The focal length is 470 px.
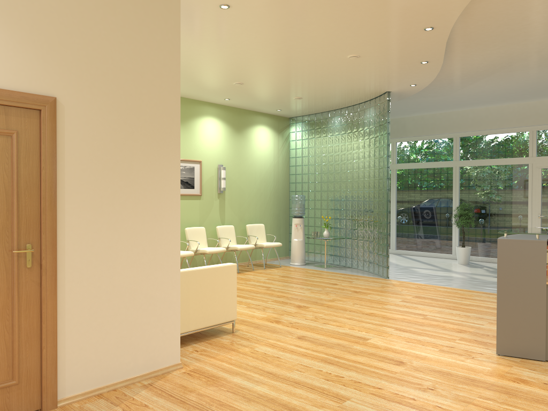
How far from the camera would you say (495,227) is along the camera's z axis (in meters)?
10.7

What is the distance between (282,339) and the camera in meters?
4.84

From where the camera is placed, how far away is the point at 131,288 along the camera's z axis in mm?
3675

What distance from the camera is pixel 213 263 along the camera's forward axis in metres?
9.61

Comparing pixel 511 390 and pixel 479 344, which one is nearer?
pixel 511 390

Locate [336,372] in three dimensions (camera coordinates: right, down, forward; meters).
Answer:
(0.52, 1.38, 3.93)

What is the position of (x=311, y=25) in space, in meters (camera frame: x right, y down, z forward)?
(0.42, -1.99, 5.24)

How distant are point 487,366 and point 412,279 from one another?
4425mm

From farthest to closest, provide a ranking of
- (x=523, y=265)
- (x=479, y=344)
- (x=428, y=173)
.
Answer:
(x=428, y=173) > (x=479, y=344) > (x=523, y=265)

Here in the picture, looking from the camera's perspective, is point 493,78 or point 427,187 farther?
point 427,187

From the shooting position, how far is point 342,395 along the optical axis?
3.48 meters

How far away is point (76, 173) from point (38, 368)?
1.35 meters

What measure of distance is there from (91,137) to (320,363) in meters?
2.64

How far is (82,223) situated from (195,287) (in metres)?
1.57

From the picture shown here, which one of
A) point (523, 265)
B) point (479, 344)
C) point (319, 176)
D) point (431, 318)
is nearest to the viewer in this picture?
point (523, 265)

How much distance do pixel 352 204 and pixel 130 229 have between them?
6701 millimetres

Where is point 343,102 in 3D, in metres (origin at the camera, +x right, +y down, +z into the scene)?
(1.39, -2.05, 9.45)

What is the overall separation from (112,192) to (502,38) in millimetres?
5267

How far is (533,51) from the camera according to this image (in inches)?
260

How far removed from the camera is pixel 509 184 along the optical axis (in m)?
10.5

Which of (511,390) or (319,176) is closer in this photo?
(511,390)

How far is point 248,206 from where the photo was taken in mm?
10321

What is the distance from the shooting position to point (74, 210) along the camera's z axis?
3.33 metres
